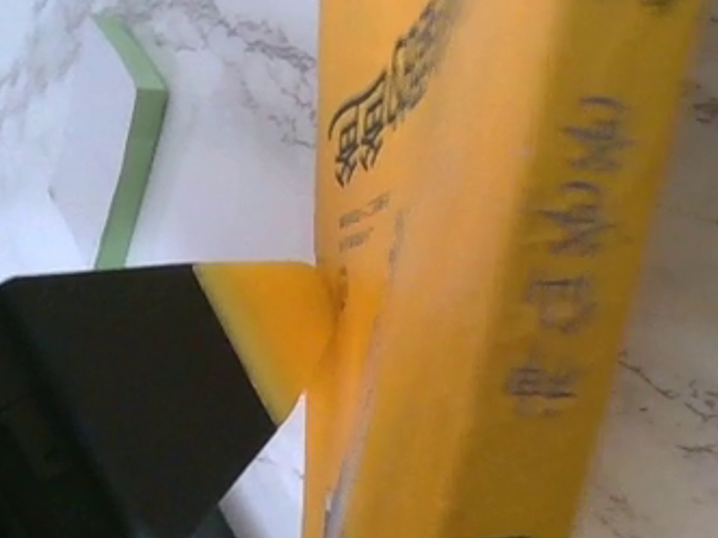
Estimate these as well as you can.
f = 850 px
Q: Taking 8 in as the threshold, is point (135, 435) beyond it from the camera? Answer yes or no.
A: No.
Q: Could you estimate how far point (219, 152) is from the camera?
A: 254 mm.
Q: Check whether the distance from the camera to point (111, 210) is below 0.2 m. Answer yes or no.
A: No.
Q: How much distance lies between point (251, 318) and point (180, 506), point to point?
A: 32 mm.
